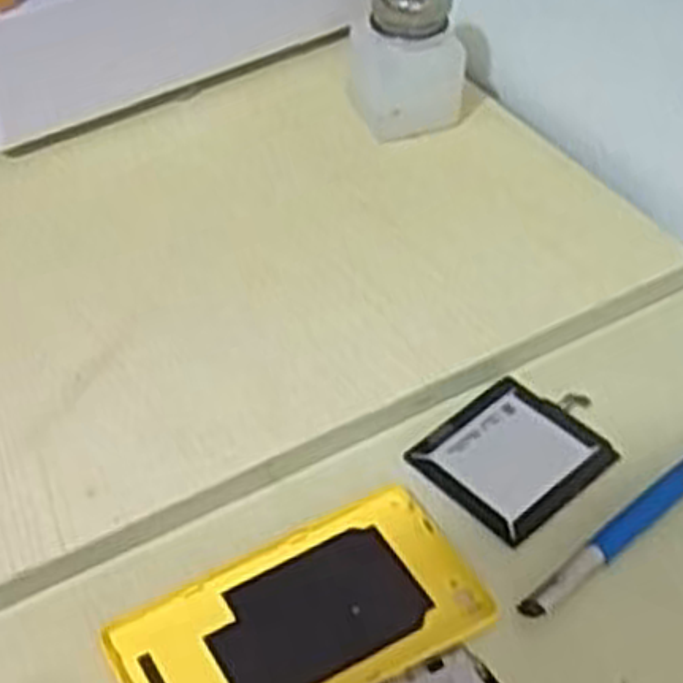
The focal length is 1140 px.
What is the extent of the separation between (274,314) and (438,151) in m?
0.14

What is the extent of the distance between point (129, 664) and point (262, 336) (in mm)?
166

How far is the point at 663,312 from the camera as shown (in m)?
0.56

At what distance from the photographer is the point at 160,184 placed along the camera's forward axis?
60.3 cm

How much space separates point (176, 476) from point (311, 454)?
5.9cm

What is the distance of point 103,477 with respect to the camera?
0.47m

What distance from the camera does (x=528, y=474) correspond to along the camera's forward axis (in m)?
0.49

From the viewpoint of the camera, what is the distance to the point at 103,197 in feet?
1.96

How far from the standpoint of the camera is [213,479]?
472 millimetres

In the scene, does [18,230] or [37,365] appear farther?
[18,230]

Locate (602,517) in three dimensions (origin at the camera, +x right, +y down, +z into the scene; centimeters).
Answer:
(10.2, 6.9, 47.3)

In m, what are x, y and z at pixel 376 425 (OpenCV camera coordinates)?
(0.014, 0.036, 0.501)

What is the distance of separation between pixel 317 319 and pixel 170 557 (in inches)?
5.27

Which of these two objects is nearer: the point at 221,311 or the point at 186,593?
the point at 186,593

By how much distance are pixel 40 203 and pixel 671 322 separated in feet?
1.06

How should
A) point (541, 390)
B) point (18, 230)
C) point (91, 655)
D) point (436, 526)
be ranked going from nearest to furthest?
point (91, 655), point (436, 526), point (541, 390), point (18, 230)

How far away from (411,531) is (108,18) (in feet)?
1.02

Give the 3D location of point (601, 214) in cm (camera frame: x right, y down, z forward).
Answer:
(12.8, -6.4, 58.7)

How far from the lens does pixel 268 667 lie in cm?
43.1

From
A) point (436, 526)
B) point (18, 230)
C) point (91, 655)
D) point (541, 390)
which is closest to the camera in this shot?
point (91, 655)

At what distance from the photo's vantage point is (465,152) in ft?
2.02

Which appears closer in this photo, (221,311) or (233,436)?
(233,436)

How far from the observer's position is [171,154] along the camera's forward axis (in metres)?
0.62
